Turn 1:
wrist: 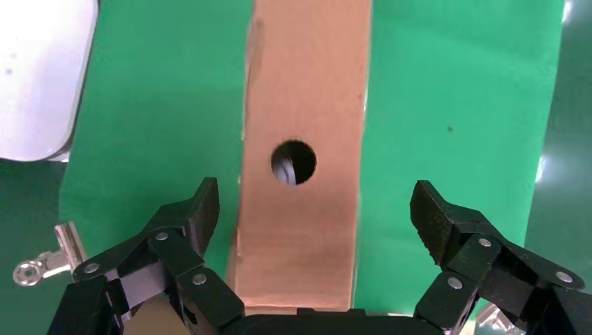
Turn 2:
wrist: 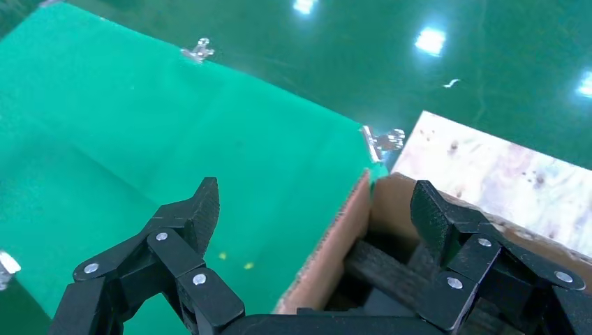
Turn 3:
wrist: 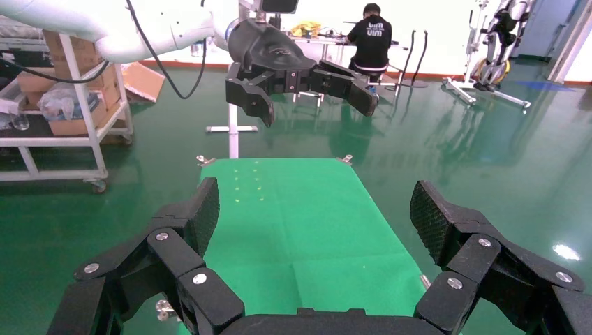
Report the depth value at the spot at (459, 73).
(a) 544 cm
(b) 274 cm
(a) 544 cm
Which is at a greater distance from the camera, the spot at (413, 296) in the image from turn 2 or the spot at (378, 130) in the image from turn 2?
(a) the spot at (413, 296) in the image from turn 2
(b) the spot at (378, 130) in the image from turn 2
(b) the spot at (378, 130) in the image from turn 2
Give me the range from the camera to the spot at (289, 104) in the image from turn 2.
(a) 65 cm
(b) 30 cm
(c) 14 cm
(a) 65 cm
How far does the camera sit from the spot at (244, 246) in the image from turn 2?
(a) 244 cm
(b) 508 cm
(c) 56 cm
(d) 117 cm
(c) 56 cm
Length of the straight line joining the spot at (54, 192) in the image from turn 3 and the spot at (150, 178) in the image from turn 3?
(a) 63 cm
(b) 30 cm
(a) 63 cm
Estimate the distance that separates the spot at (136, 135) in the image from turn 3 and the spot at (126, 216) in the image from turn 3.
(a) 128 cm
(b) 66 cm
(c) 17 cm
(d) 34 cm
(a) 128 cm
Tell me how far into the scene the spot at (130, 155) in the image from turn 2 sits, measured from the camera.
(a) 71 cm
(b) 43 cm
(a) 71 cm
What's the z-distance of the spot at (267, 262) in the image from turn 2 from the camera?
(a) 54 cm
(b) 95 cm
(a) 54 cm
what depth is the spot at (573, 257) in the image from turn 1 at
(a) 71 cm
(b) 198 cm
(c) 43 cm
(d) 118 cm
(c) 43 cm
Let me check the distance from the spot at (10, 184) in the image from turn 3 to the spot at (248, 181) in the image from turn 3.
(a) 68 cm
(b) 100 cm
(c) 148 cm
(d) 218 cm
(d) 218 cm
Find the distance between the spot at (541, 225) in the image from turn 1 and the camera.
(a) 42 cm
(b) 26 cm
(a) 42 cm
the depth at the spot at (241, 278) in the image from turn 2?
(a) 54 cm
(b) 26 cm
(a) 54 cm
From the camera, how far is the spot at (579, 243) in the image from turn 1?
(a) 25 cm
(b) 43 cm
(b) 43 cm
